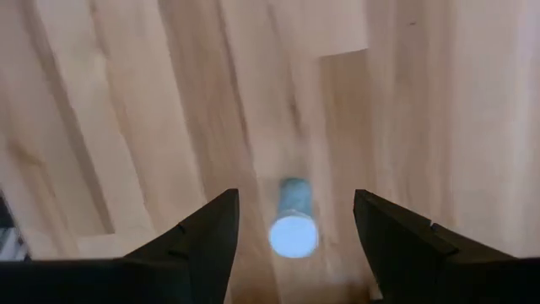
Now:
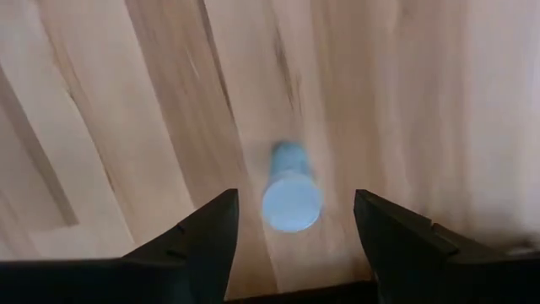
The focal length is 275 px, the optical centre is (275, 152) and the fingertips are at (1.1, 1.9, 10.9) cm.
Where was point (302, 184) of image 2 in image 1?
[305, 218]
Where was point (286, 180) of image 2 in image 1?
[292, 214]
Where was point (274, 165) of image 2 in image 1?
[282, 198]
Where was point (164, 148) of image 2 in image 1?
[190, 174]
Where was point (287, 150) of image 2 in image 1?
[294, 186]
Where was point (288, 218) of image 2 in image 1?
[292, 246]
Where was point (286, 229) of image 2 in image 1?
[290, 255]
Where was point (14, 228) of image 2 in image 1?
[63, 231]
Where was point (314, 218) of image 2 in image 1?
[315, 245]
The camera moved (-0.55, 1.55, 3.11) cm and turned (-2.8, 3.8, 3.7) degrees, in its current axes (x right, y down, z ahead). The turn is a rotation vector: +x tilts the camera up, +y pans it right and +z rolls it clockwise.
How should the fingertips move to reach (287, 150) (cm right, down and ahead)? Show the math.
In image 1: (294, 186)
Lens distortion: small
Corrected for the turn = (294, 186) rotated by (2.8, -3.8, -3.7) degrees = (277, 172)
Disparity in y = 172 - 150 = 22 px
Pixels from centre = 172 - 152 = 20 px
Depth = (focal length * move down - pixels from centre * move ahead) / disparity = (275 * 1.55 - 20 * 3.11) / 22 = (426.25 - 62.2) / 22 = 364.05 / 22 = 16.5 cm
Right of the camera = (x - centre x) * depth / focal length = (287 - 275) * 16.5 / 275 = 0.7 cm
Down from the camera = (y - centre y) * depth / focal length = (150 - 152) * 16.5 / 275 = -0.1 cm
From the fingertips = (right, down, depth) - fingertips = (0.7, -0.1, 16.5) - (1.1, 1.9, 10.9) = (-0.4, -2.0, 5.6) cm
Would the fingertips close on that exact spot? no
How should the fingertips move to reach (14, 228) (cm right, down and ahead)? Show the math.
In image 1: (63, 231)
Lens distortion: small
Corrected for the turn = (63, 231) rotated by (2.8, -3.8, -3.7) degrees = (41, 235)
Disparity in x = 41 - 14 = 27 px
Pixels from centre = 41 - 275 = -234 px
Depth = (focal length * move right - pixels from centre * move ahead) / disparity = (275 * (-0.55) - (-234) * 3.11) / 27 = (-151.25 - (-727.74)) / 27 = 576.49 / 27 = 21.4 cm
Right of the camera ≈ -20.5 cm
Down from the camera ≈ 6.0 cm
From the fingertips = (right, down, depth) - fingertips = (-20.5, 6.0, 21.4) - (1.1, 1.9, 10.9) = (-21.6, 4.1, 10.5) cm
Would the fingertips close on that exact spot? no
